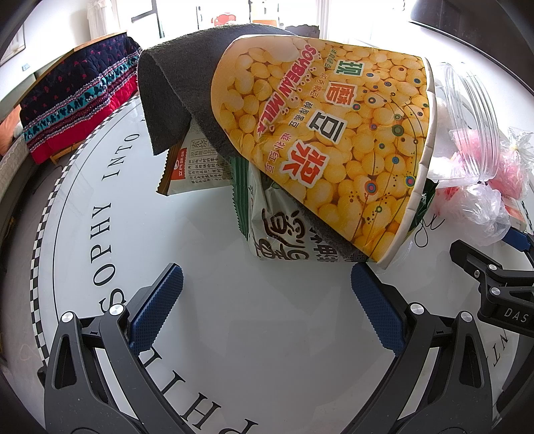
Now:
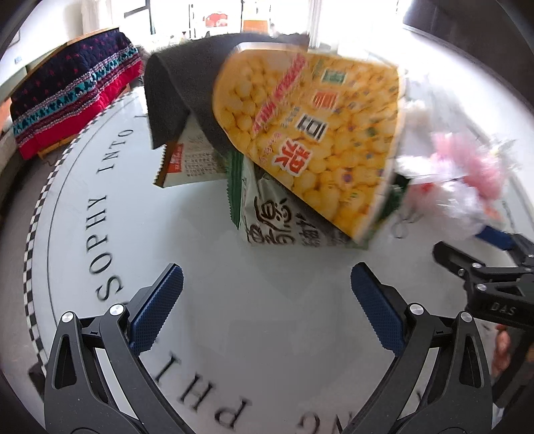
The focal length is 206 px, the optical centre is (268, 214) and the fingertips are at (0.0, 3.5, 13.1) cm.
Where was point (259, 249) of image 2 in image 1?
[269, 262]
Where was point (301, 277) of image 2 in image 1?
[313, 290]
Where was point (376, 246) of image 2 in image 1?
[395, 260]
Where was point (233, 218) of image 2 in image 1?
[241, 229]
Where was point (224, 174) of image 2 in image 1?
[230, 180]
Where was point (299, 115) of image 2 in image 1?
[311, 112]
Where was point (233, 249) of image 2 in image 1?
[240, 256]
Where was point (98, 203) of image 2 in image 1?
[103, 212]
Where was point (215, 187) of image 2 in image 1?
[221, 194]
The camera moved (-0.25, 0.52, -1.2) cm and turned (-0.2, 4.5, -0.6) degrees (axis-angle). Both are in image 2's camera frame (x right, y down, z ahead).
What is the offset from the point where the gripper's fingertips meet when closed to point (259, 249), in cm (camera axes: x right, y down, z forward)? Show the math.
Same point in image 1: (269, 262)
Lens distortion: too large to triangulate
Depth by eye: about 12.6 cm
Right of the camera = (x - centre x) * depth / focal length = (259 - 268) * 12.6 / 206 = -0.6 cm
Down from the camera = (y - centre y) * depth / focal length = (249 - 214) * 12.6 / 206 = 2.1 cm
Offset = (right, down, depth) - fingertips = (-0.6, 2.1, 12.6) - (0.0, 3.5, 13.1) = (-0.6, -1.4, -0.5) cm
Between the fingers? maybe
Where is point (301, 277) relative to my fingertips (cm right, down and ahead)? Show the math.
Same point in image 1: (313, 290)
Lens distortion: too large to triangulate
Depth by eye: about 11.7 cm
Right of the camera: about 2.0 cm
Down from the camera: about 3.7 cm
Offset = (right, down, depth) - fingertips = (2.0, 3.7, 11.7) - (0.0, 3.5, 13.1) = (2.0, 0.2, -1.4) cm
Between the fingers? yes
